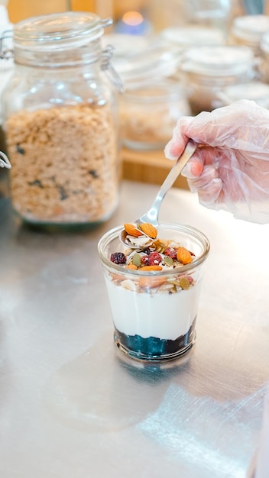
Distance from the glass jar lid at (58, 30) to the glass dessert cup at (154, 294) in centimetres?
Answer: Best guess: 29.3 centimeters.
So how far away from us is the metal spoon in this picture in centimetres?
Answer: 79.9 centimeters.
Do you think the glass dessert cup or the glass jar lid at (58, 30) is closer to the camera?
Answer: The glass dessert cup is closer to the camera.
Tell me how far it is between the blurred glass jar in background at (148, 92) and the metal clasp on jar at (111, 68). Give it in centimetres.
Answer: It's about 18.7 centimeters.
